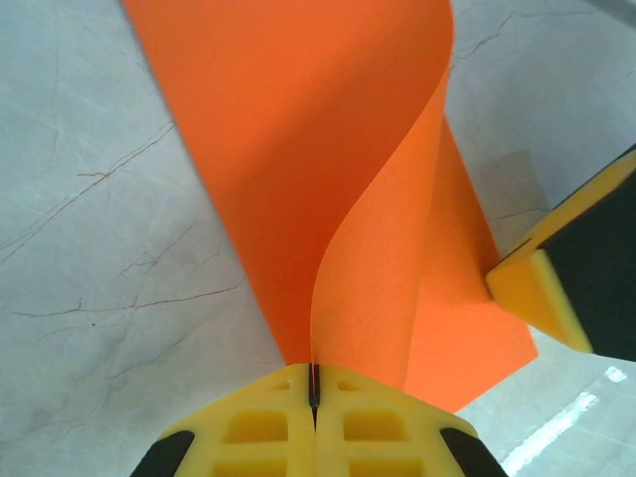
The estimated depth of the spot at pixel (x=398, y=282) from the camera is 5.5 inches.
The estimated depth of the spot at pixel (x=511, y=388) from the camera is 6.1 inches.
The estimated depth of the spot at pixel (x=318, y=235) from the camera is 5.2 inches.
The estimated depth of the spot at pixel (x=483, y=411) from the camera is 5.9 inches.
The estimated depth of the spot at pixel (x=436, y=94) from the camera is 5.8 inches.
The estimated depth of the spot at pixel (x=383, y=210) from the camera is 5.5 inches.
